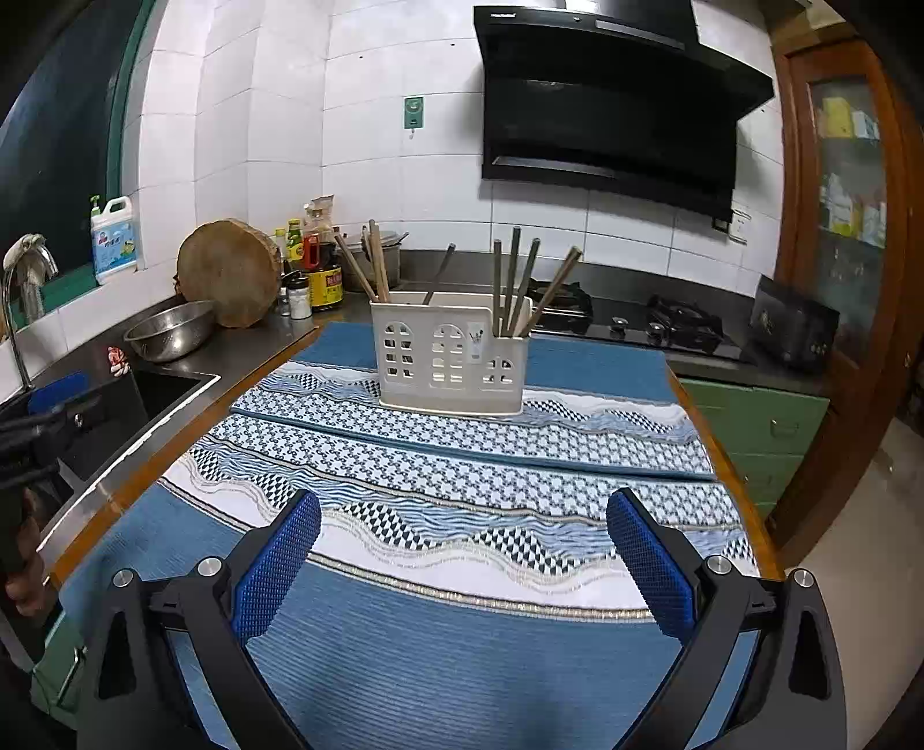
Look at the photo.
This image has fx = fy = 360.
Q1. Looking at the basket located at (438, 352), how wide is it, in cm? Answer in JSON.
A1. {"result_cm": 18.6}

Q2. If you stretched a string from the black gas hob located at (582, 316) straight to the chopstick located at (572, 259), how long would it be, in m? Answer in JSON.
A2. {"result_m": 0.648}

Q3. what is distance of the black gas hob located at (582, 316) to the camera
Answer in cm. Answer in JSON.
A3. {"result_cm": 91.8}

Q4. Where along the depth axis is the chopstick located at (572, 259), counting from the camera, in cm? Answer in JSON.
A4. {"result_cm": 31.5}

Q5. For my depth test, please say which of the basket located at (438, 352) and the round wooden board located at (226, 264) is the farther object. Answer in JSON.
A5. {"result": "round wooden board"}

